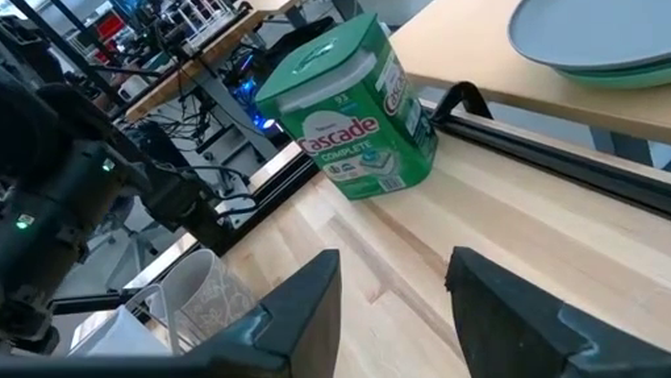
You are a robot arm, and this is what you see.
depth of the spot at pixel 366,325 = 17 in
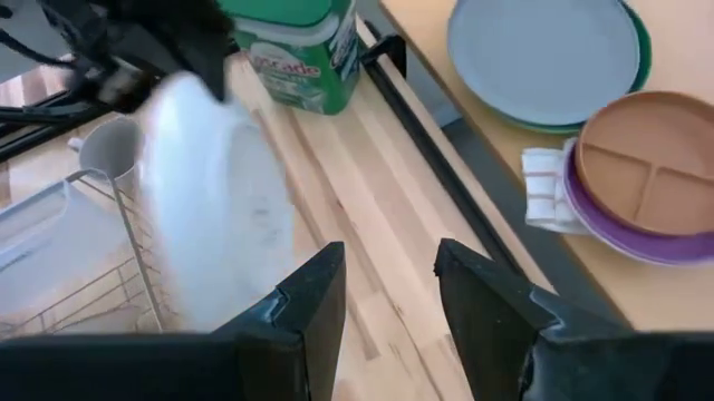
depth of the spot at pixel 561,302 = 3 in
